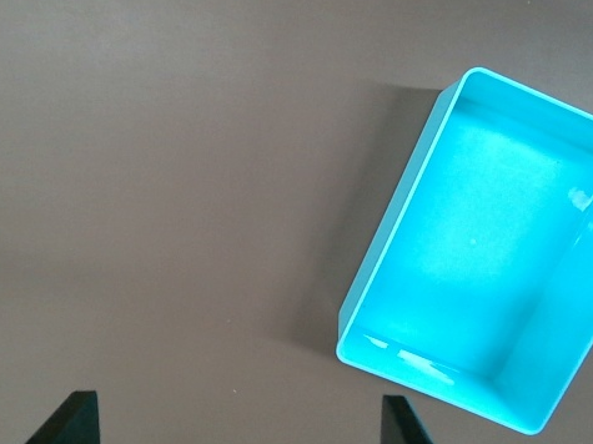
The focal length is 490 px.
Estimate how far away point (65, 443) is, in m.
0.126
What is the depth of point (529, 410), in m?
0.536
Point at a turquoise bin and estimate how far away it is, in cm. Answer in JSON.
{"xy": [527, 212], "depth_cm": 57.1}
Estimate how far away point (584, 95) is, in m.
0.544
